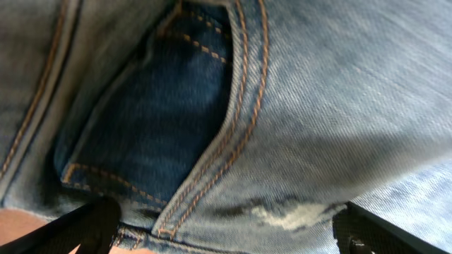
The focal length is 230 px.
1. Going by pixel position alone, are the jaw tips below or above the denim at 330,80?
In the camera image, the jaw tips are below the denim at 330,80.
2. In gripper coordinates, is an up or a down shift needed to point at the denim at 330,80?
For pointing at the denim at 330,80, the required vertical shift in gripper coordinates is up.
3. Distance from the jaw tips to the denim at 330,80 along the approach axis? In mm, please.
About 8 millimeters, forward only.
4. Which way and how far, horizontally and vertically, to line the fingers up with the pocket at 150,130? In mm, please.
Move 26 millimeters to the left and 36 millimeters up.
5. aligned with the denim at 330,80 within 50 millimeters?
no
